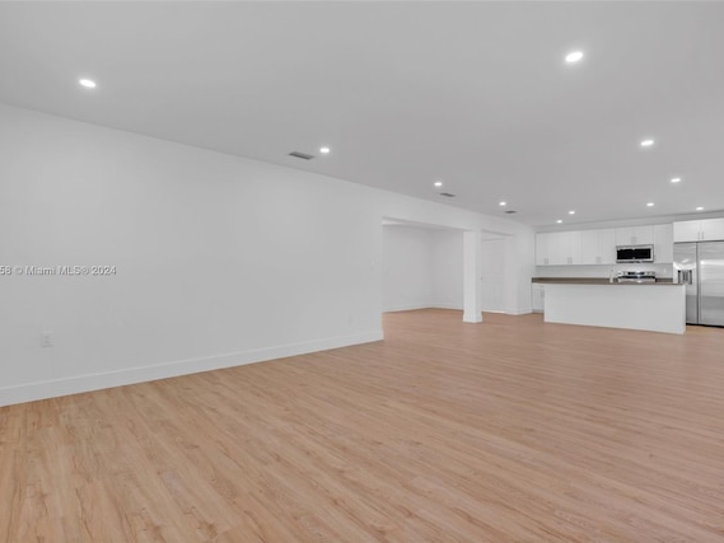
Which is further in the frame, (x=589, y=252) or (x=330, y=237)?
(x=589, y=252)

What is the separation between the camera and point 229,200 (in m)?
4.66

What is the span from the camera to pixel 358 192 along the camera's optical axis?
6.16 m

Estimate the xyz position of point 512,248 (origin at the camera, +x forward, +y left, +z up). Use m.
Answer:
(10.38, -4.28, 0.66)

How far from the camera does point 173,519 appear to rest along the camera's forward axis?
1726 mm

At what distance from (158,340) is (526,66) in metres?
4.40

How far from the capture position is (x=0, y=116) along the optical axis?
3.26 meters

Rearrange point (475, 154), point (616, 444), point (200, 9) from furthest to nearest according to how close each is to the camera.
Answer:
1. point (475, 154)
2. point (616, 444)
3. point (200, 9)

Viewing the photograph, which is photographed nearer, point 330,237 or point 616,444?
point 616,444

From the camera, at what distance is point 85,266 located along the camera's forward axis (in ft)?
12.1

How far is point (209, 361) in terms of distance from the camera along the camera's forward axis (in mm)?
4417

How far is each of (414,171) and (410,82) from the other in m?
2.49

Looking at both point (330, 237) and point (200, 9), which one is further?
point (330, 237)

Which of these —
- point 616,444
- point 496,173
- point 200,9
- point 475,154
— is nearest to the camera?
point 200,9

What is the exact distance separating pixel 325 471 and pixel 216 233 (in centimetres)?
333

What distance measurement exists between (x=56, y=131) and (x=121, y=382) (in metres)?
2.58

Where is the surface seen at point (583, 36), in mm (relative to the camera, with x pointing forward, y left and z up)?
(2290, -1391, 1480)

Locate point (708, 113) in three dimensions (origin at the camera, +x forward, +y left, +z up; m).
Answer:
(3.39, -3.21, 1.47)

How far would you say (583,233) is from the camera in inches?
397

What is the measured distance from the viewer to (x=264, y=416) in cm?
299

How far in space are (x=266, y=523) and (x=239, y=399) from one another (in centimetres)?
182

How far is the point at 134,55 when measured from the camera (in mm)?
2524

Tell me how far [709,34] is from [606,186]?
4236 mm
